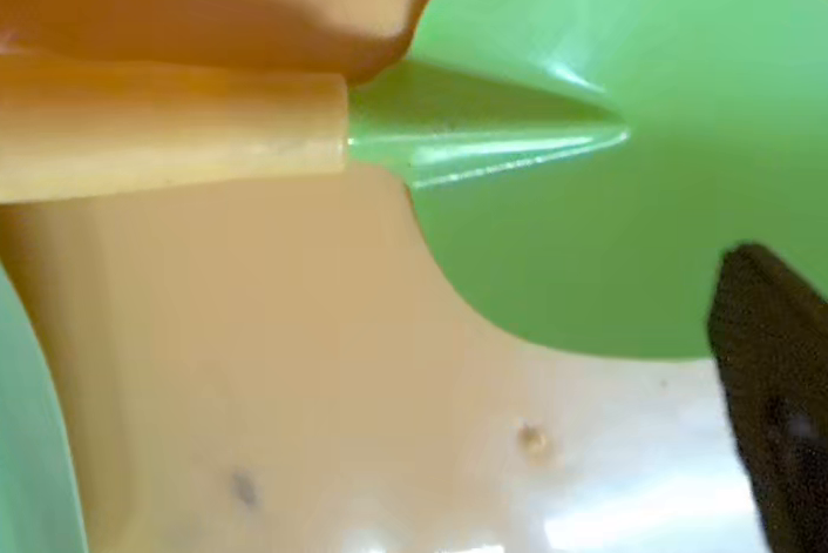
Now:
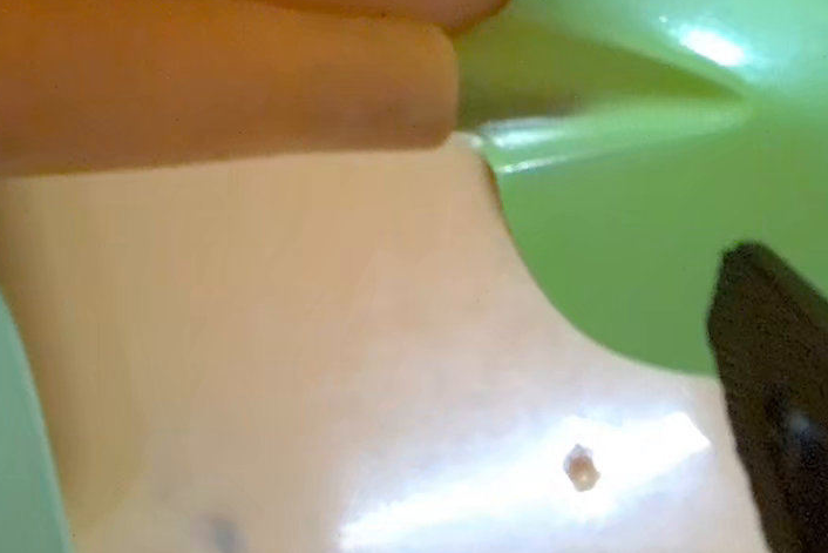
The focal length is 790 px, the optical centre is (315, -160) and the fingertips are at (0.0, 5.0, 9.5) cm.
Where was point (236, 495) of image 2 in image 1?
[249, 459]
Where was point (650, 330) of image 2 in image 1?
[561, 320]
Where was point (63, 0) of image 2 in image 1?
[46, 84]
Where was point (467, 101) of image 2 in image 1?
[378, 134]
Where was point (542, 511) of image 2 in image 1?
[501, 477]
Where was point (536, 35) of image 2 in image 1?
[436, 76]
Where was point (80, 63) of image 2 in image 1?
[51, 126]
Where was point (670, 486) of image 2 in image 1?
[610, 456]
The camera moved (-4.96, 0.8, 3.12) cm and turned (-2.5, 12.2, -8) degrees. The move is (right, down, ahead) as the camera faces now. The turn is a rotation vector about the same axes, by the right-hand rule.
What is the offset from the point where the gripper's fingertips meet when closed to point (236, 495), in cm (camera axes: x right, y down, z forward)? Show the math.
In image 1: (249, 459)
Lens distortion: small
With the camera's turn undone = (249, 459) rotated by (2.5, -12.2, 8) degrees = (-7, 409)
Shift in x = -7 − 236 = -243 px
Pixels from centre = -7 − 315 = -322 px
Depth = (focal length × move right − pixels from centre × move ahead) ÷ shift = (790 × (-4.96) − (-322) × 3.12) ÷ (-243) = (-3918.4 − (-1004.64)) ÷ (-243) = -2913.76 ÷ (-243) = 12.0 cm
Right of the camera ≈ -1.2 cm
Down from the camera ≈ 9.3 cm
Offset = (right, down, depth) − fingertips = (-1.2, 9.3, 12.0) − (0.0, 5.0, 9.5) = (-1.2, 4.3, 2.5) cm
Would closing now pinch that exact spot? no
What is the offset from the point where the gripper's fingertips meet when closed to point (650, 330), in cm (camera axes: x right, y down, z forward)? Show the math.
In image 1: (561, 320)
Lens distortion: small
With the camera's turn undone = (561, 320) rotated by (2.5, -12.2, 8) degrees = (320, 276)
Shift in x = 320 − 650 = -330 px
Pixels from centre = 320 − 315 = 5 px
Depth = (focal length × move right − pixels from centre × move ahead) ÷ shift = (790 × (-4.96) − 5 × 3.12) ÷ (-330) = (-3918.4 − 15.6) ÷ (-330) = -3934 ÷ (-330) = 11.9 cm
Right of the camera ≈ 5.0 cm
Down from the camera ≈ 6.9 cm
Offset = (right, down, depth) − fingertips = (5.0, 6.9, 11.9) − (0.0, 5.0, 9.5) = (5.0, 1.9, 2.4) cm
Would closing now pinch that exact spot? no
